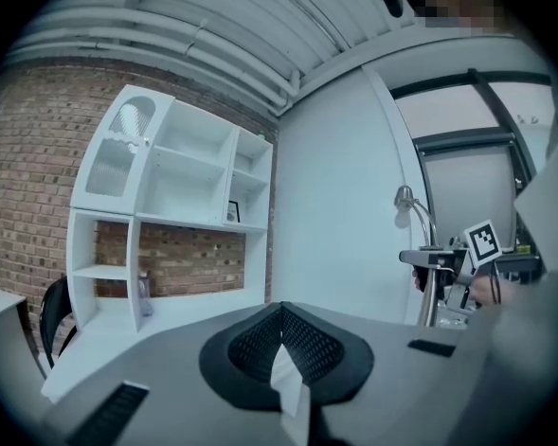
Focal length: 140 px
Of the surface at x=386, y=168 and the surface at x=297, y=349, the shallower in depth is the surface at x=297, y=349.
Comparing the surface at x=185, y=296 and the surface at x=261, y=96, the more distant object is the surface at x=261, y=96.
Comparing the surface at x=372, y=271 and the surface at x=245, y=295, the smaller distance from the camera belongs to the surface at x=372, y=271.
The surface at x=326, y=216 lies at a distance from the surface at x=372, y=271 of about 45.7 cm.
The actual distance between the surface at x=297, y=349 and the surface at x=386, y=168 is close to 96.6 cm.
